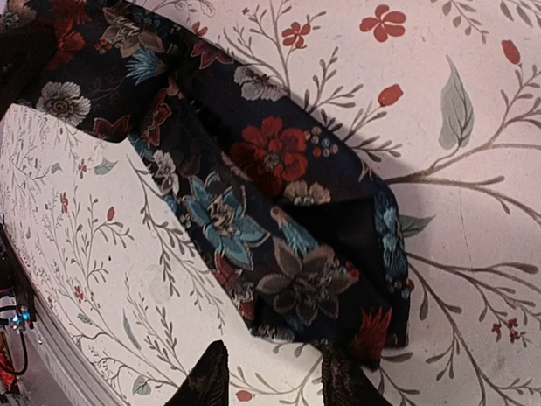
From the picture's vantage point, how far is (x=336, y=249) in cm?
9.5

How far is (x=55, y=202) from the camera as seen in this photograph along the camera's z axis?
0.222 metres

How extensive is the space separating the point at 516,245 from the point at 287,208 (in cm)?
8.1

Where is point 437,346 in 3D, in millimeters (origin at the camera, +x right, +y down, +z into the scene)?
(59, 51, 86)

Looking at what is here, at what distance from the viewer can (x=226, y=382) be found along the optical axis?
0.092 metres

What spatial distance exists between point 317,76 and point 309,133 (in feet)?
0.082

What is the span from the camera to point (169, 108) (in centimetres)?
12.9

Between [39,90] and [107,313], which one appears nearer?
[39,90]

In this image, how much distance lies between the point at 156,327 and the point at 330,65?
0.529 feet

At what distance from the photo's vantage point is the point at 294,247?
9.6 cm

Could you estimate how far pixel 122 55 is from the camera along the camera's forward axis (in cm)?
11.4

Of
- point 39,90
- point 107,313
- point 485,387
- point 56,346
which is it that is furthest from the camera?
point 56,346

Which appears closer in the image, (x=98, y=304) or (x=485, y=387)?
(x=485, y=387)

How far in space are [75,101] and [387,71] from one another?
0.136 meters

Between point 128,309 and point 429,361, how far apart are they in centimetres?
16.9

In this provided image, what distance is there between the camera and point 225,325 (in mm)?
130

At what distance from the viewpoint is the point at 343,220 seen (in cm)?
9.4

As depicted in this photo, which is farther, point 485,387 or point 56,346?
point 56,346

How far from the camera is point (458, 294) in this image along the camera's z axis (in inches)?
3.28

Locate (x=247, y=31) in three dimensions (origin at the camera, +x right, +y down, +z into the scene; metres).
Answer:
(-0.010, -0.077, 0.119)

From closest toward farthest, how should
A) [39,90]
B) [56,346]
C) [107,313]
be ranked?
1. [39,90]
2. [107,313]
3. [56,346]

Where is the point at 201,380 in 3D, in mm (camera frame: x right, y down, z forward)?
(-18, 47, 69)

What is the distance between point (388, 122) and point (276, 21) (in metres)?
0.065
